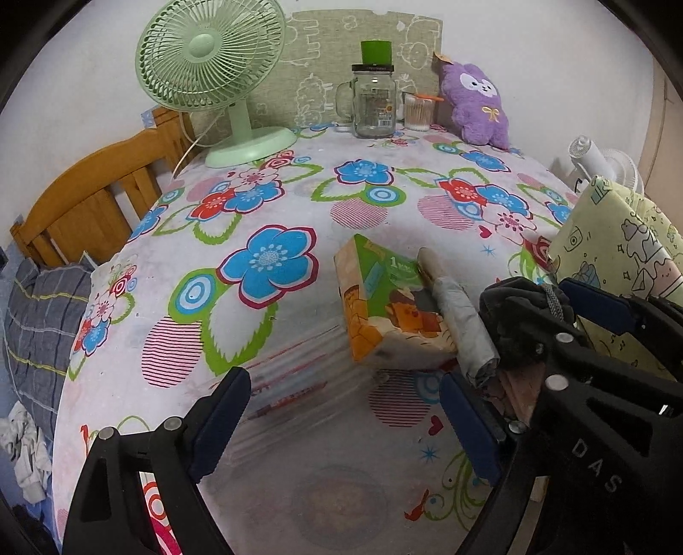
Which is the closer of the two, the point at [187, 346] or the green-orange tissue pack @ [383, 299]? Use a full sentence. Depth-wise, of the point at [187, 346] and the green-orange tissue pack @ [383, 299], the nearer is the green-orange tissue pack @ [383, 299].
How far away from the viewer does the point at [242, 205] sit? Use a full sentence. The photo places the point at [242, 205] at a depth of 0.263 m.
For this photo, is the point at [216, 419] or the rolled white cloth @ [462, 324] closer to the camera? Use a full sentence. Out of the point at [216, 419] and the rolled white cloth @ [462, 324], closest to the camera is the point at [216, 419].
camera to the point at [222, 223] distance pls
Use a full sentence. The point at [222, 223] has a depth from the camera of 0.243 m.
